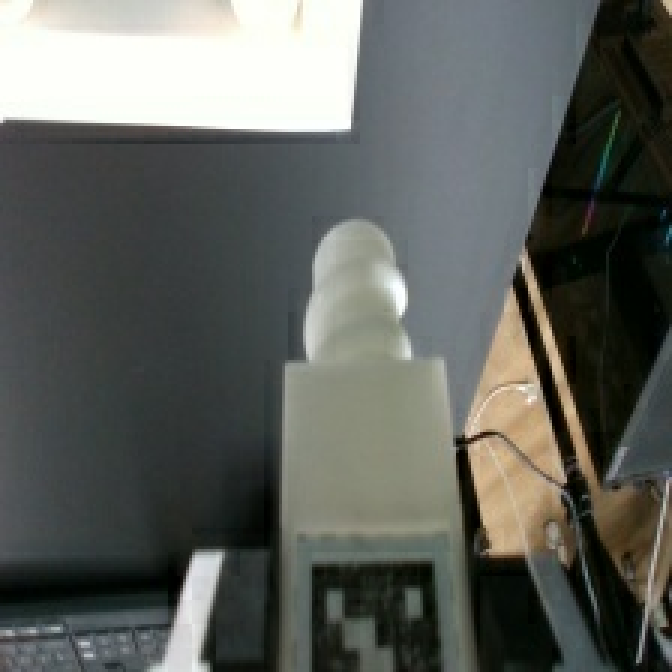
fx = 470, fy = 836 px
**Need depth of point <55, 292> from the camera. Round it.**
About 31 cm.

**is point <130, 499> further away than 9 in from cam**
yes

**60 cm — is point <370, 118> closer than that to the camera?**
yes

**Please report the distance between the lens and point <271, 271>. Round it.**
Point <271, 271> sits about 33 cm away.

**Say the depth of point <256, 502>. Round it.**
That's 45 cm.

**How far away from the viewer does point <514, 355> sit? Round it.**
Maybe 154 cm.

